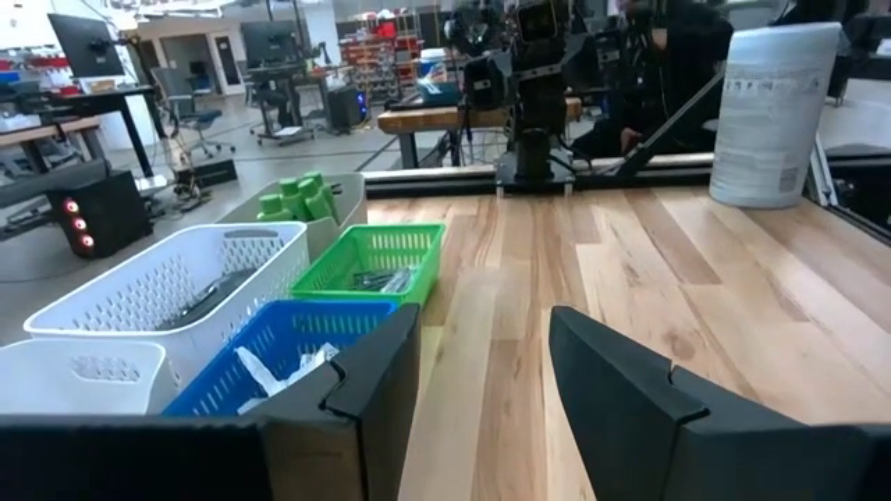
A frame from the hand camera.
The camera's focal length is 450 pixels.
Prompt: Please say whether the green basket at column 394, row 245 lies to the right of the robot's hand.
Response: Nope

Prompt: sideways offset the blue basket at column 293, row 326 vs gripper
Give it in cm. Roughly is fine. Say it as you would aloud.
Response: Left by fourteen centimetres

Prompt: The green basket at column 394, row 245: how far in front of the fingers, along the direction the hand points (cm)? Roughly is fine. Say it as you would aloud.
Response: Thirty-nine centimetres

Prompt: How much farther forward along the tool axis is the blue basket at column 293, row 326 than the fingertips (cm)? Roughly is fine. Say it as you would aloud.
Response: Twenty-three centimetres

